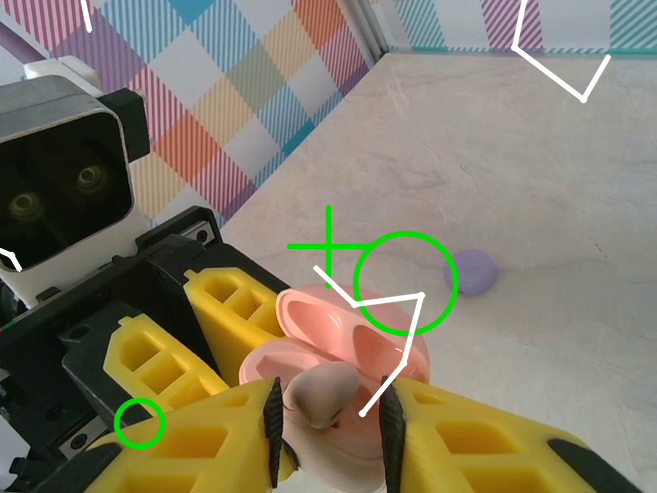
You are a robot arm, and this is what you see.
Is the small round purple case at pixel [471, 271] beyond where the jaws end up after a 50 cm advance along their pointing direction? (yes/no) No
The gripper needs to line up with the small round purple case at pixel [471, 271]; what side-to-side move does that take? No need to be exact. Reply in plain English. Close to 14 cm to the right.
